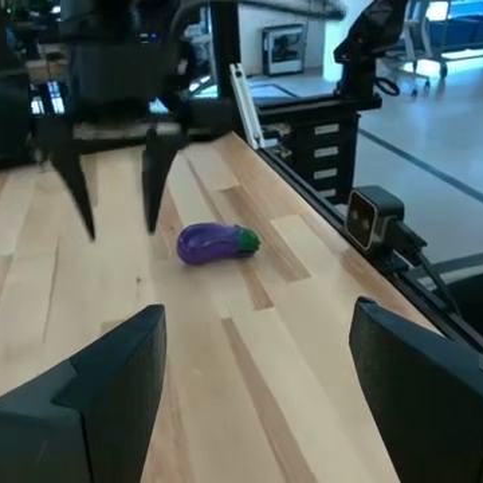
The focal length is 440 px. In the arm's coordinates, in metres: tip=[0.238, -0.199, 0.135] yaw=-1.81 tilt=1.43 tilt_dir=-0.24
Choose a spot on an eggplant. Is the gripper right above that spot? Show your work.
Eggplant: pixel (211, 243)
Spot straight below the gripper: below the picture
Error right in the picture ≈ -0.018 m
Error up in the picture ≈ 0.264 m
Picture right, in the arm's axes = (cos(yaw), sin(yaw)) = (cos(-1.81), sin(-1.81)) = (-0.237, -0.972)
Picture up, in the arm's axes = (-sin(yaw), cos(yaw)) = (0.972, -0.237)
Move = error right × picture right + error up × picture up = -0.018 × (-0.237, -0.972) + 0.264 × (0.972, -0.237) = (0.261, -0.045) m
New position = tip + move = (0.238, -0.199) + (0.261, -0.045) = (0.499, -0.244) m
Distance to move = √(0.261² + (-0.045)²) = 0.265 m
Lined up (within 0.02 m)? 0.265 ≥ 0.02, so no
